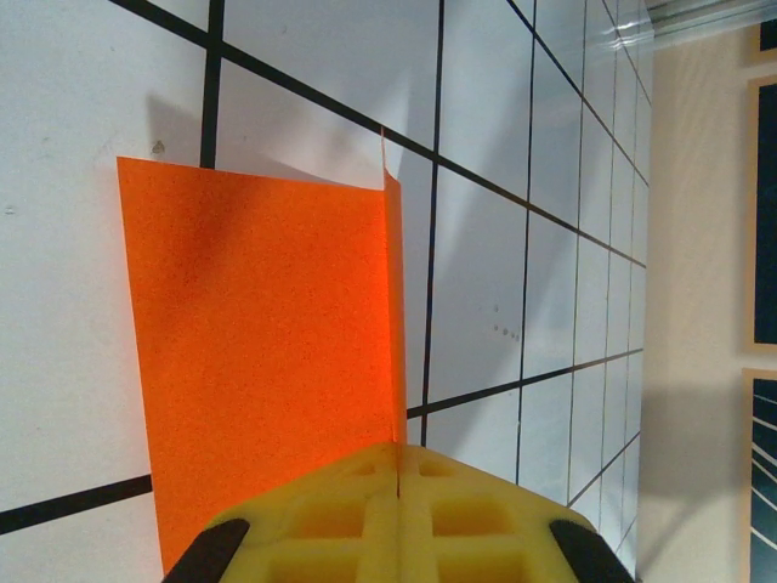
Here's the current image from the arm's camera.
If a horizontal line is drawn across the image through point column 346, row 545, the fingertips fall above it.
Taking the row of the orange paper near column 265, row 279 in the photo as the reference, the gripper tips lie below it.
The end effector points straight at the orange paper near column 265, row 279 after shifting 3.2cm to the left and 2.2cm up.
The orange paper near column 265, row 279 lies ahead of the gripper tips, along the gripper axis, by 4.0cm.
